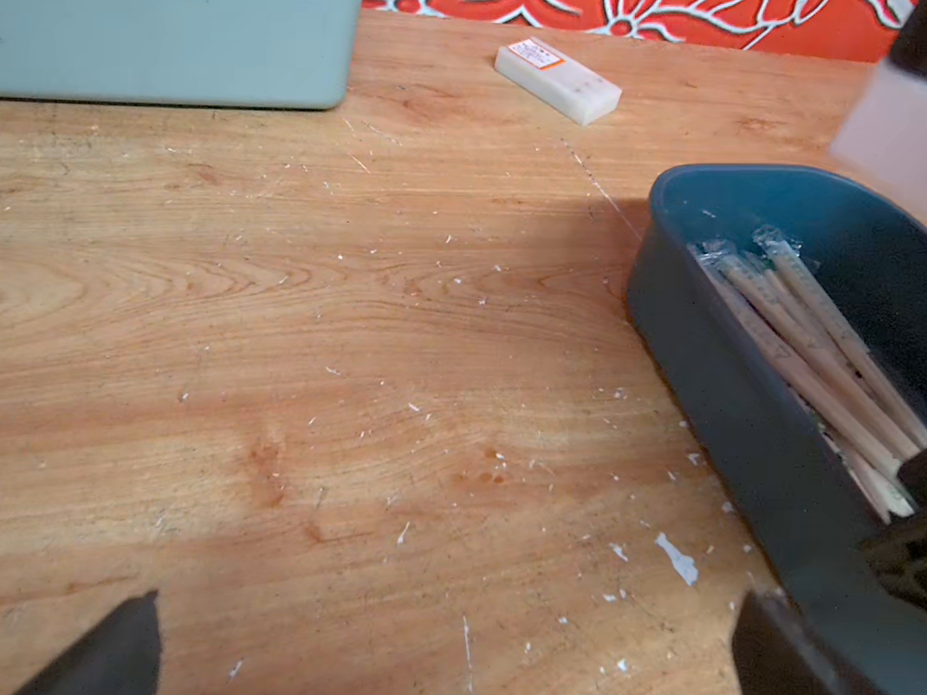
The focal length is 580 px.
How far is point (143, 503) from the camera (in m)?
0.207
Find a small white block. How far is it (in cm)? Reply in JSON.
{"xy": [580, 95], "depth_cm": 44.5}
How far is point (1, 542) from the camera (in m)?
0.190
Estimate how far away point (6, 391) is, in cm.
22.5
